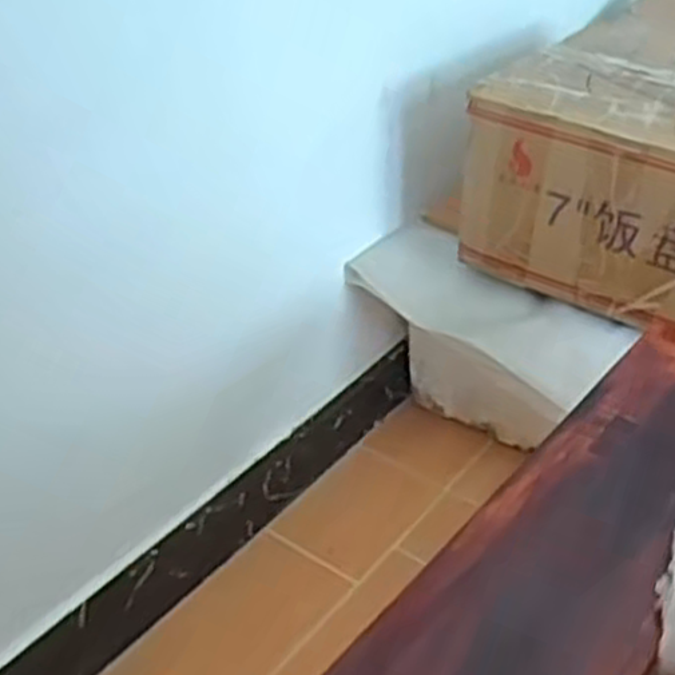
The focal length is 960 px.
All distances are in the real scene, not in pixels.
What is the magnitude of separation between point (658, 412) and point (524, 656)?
23.9 cm

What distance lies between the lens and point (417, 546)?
3.450ft

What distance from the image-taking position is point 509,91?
91.3cm

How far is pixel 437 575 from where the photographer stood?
0.594 metres

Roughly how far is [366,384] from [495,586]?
1.944 feet

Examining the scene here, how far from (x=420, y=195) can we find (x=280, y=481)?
361mm

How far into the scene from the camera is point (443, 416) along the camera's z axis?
1195mm

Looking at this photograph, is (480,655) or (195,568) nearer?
(480,655)

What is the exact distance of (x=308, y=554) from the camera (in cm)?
106.1

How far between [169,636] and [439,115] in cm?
62.1

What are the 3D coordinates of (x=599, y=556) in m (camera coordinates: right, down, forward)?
(0.166, 0.140, 0.597)

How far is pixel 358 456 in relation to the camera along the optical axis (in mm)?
1142

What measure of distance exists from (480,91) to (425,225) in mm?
216

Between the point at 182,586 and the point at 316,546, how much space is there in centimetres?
16.4

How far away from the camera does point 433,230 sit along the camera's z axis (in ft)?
3.550

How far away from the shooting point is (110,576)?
3.021ft

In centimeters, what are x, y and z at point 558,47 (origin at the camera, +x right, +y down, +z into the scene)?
(24.0, -31.7, 101.3)

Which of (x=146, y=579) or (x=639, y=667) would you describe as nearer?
(x=639, y=667)

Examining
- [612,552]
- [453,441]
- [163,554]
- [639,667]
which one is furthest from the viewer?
[453,441]

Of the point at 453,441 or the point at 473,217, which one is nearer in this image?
the point at 473,217

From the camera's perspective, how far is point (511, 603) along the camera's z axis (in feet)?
1.853

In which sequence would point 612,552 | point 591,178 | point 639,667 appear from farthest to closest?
point 591,178 > point 612,552 > point 639,667

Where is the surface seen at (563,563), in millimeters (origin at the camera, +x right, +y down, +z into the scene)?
(142, 142, 595)
